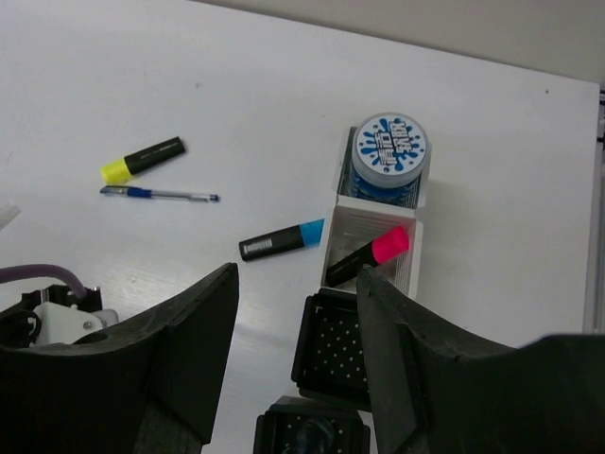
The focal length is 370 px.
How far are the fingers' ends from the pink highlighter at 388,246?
approx. 216 mm
